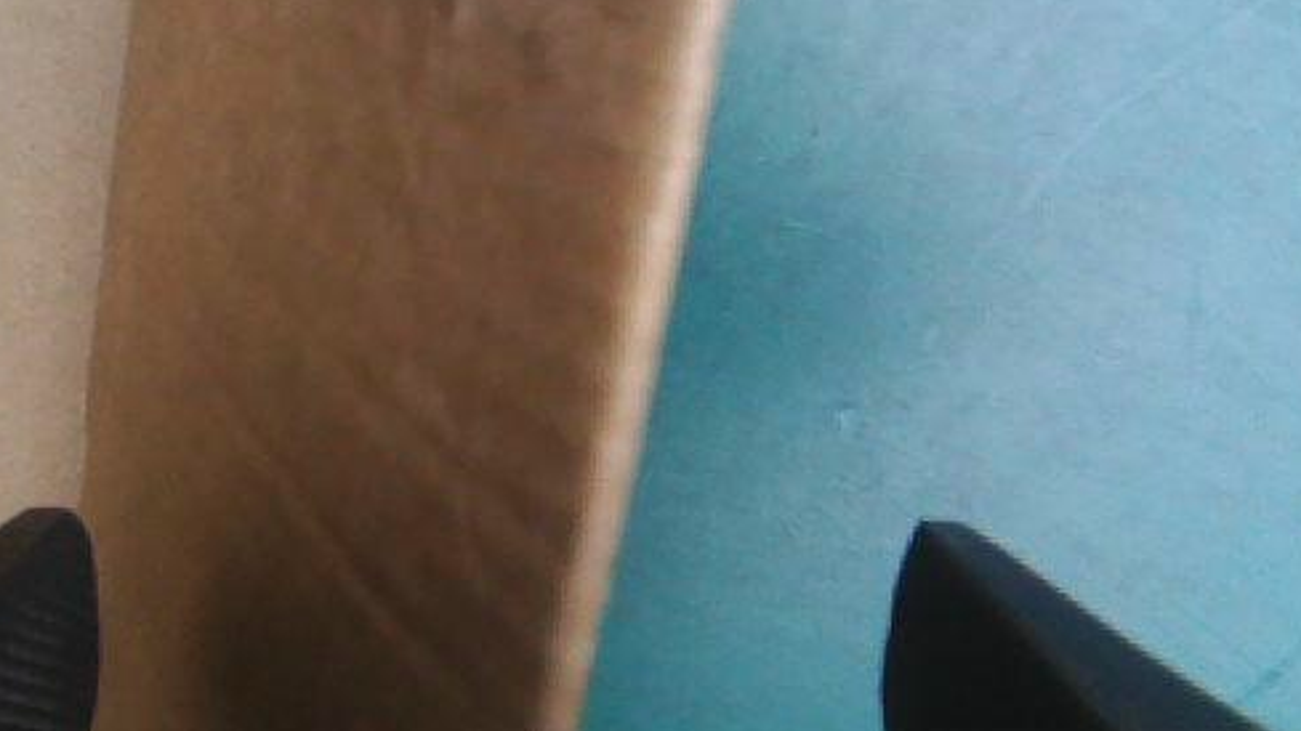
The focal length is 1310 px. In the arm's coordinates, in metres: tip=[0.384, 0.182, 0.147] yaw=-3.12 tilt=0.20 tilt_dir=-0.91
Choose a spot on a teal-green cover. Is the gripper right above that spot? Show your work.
Teal-green cover: pixel (1014, 86)
Going straight down, the gripper lands at: (543, 392)
Error right in the picture ≈ 0.061 m
Error up in the picture ≈ 0.046 m
Picture right, in the arm's axes = (cos(yaw), sin(yaw)) = (cos(-3.12), sin(-3.12)) = (-1.000, -0.022)
Picture up, in the arm's axes = (-sin(yaw), cos(yaw)) = (0.022, -1.000)
Move = error right × picture right + error up × picture up = 0.061 × (-1.000, -0.022) + 0.046 × (0.022, -1.000) = (-0.060, -0.047) m
Target = tip + move = (0.384, 0.182) + (-0.060, -0.047) = (0.324, 0.135) m
Length of the move = √((-0.060)² + (-0.047)²) = 0.076 m
Lined up (within 0.02 m)? 0.076 ≥ 0.02, so no
